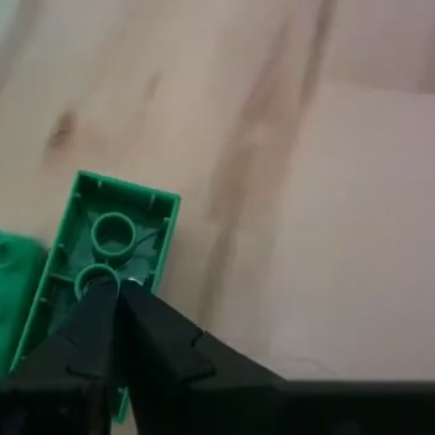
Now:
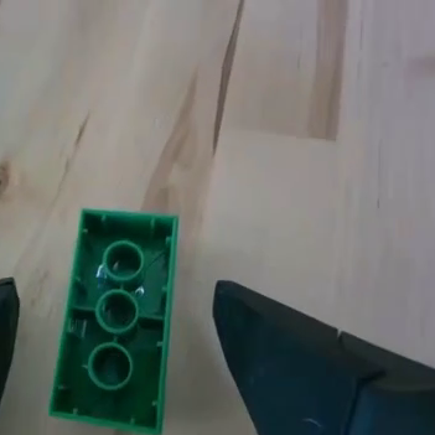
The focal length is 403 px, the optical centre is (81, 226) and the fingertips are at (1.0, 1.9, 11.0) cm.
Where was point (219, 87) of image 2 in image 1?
[315, 37]
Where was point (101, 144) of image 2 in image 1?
[175, 96]
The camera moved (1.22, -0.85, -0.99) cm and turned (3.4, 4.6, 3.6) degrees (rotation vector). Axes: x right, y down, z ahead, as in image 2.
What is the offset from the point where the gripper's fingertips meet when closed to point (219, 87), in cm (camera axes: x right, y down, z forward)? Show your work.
Match in image 1: (315, 37)
Lens distortion: small
Corrected for the turn = (315, 37) rotated by (-3.4, -4.6, -3.6) degrees = (258, 60)
Parallax in x = 258 - 219 = 39 px
Pixels from centre = 258 - 81 = 177 px
Depth = (focal length * move right - pixels from centre * move ahead) / parallax = (403 * 1.22 - 177 * (-0.99)) / 39 = (491.66 - (-175.23)) / 39 = 666.89 / 39 = 17.1 cm
Right of the camera = (x - centre x) * depth / focal length = (219 - 81) * 17.1 / 403 = 5.9 cm
Down from the camera = (y - centre y) * depth / focal length = (87 - 226) * 17.1 / 403 = -5.9 cm
From the fingertips = (right, down, depth) - fingertips = (5.9, -5.9, 17.1) - (1.0, 1.9, 11.0) = (4.9, -7.8, 6.1) cm
Between the fingers? no
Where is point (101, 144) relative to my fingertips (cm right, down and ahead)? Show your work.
Match in image 1: (175, 96)
Lens distortion: small
Corrected for the turn = (175, 96) rotated by (-3.4, -4.6, -3.6) degrees = (133, 119)
Parallax in x = 133 - 101 = 32 px
Pixels from centre = 133 - 81 = 52 px
Depth = (focal length * move right - pixels from centre * move ahead) / parallax = (403 * 1.22 - 52 * (-0.99)) / 32 = (491.66 - (-51.48)) / 32 = 543.14 / 32 = 17.0 cm
Right of the camera = (x - centre x) * depth / focal length = (101 - 81) * 17.0 / 403 = 0.8 cm
Down from the camera = (y - centre y) * depth / focal length = (144 - 226) * 17.0 / 403 = -3.5 cm
From the fingertips = (right, down, depth) - fingertips = (0.8, -3.5, 17.0) - (1.0, 1.9, 11.0) = (-0.2, -5.4, 6.0) cm
Between the fingers? no
